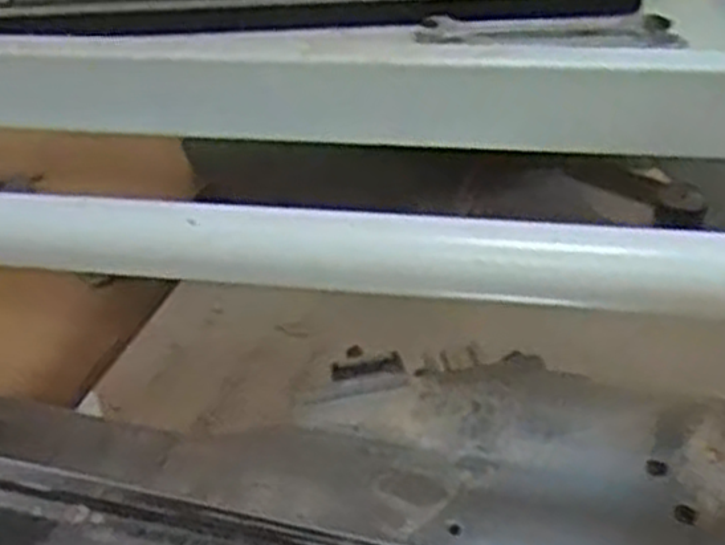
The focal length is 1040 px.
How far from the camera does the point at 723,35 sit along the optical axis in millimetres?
546

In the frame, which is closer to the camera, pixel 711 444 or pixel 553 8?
pixel 553 8

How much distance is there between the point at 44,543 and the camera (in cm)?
63.2

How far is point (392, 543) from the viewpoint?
582 mm

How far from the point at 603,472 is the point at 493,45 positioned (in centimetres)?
25.8

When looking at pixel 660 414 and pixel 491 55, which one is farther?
pixel 660 414

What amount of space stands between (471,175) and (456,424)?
31.4 cm

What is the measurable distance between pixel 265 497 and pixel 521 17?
12.16 inches

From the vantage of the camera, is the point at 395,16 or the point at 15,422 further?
the point at 15,422

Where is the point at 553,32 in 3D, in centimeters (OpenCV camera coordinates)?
(9.9, -12.5, 53.6)

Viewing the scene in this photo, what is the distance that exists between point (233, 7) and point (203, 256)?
0.15 m

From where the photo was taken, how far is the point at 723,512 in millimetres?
575

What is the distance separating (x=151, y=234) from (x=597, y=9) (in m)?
0.26

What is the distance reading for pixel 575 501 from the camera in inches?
23.18

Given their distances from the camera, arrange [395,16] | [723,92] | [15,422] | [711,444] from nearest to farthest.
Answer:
[723,92] < [395,16] < [711,444] < [15,422]

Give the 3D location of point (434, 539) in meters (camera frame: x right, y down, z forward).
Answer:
(0.040, 0.149, 0.581)

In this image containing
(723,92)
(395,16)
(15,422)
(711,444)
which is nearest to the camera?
(723,92)

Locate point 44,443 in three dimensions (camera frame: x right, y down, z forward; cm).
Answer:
(-20.7, 11.1, 68.1)

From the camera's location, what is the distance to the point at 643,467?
0.60 meters

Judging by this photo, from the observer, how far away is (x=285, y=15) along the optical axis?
57.0 centimetres

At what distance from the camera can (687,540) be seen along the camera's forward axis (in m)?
0.56

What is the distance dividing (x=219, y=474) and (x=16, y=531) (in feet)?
0.43

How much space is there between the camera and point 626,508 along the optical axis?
581 mm
